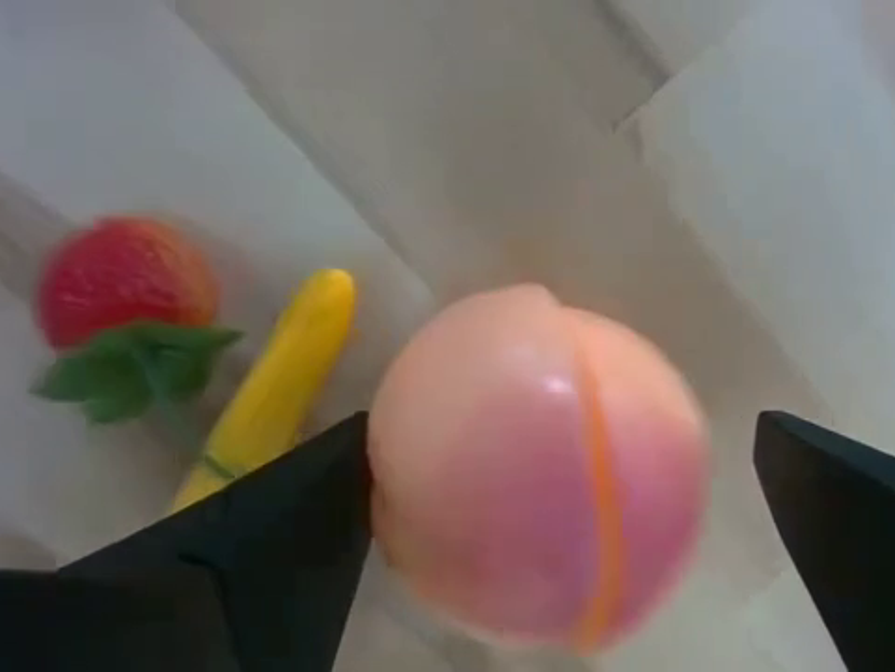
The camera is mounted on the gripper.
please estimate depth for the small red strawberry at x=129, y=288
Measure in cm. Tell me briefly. Approximately 9.0 cm.
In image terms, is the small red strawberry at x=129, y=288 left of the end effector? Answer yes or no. yes
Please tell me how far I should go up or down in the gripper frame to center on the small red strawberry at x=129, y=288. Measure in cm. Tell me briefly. You need 3.1 cm up.
